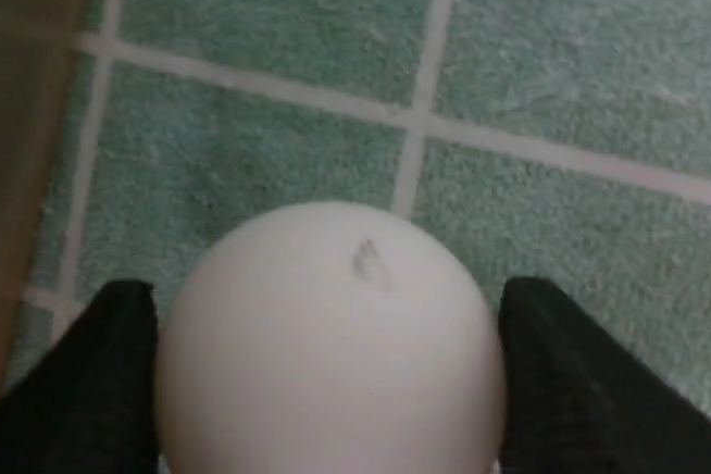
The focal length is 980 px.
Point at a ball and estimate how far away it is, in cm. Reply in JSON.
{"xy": [332, 352], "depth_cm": 9.5}
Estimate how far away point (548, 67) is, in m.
0.124
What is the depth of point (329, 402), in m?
0.093
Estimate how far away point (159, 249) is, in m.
0.144
